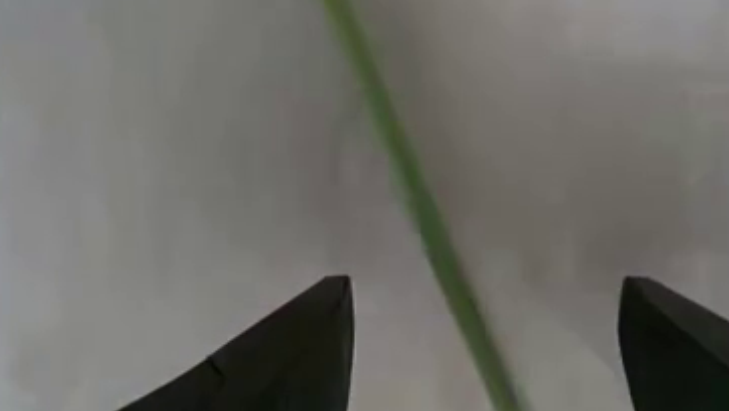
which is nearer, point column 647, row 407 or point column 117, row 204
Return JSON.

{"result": "point column 647, row 407"}

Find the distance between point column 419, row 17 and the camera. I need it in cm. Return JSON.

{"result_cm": 10}

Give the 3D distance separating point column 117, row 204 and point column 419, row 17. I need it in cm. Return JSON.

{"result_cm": 6}

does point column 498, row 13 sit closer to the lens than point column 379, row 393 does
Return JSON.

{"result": true}

